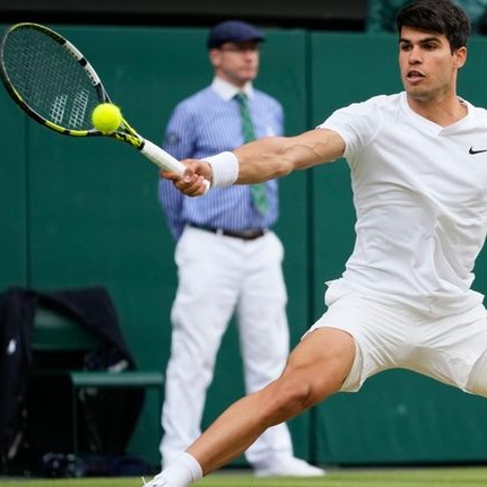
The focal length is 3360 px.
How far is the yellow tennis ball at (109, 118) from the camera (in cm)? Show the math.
Edge pixels: (90, 118), (123, 118)
Real size ~ 11.6 cm
Apparent size = 123 - 90 = 33 px
Depth = focal length * real size / apparent size = 3360 * 11.6 / 33 = 1181.1 cm
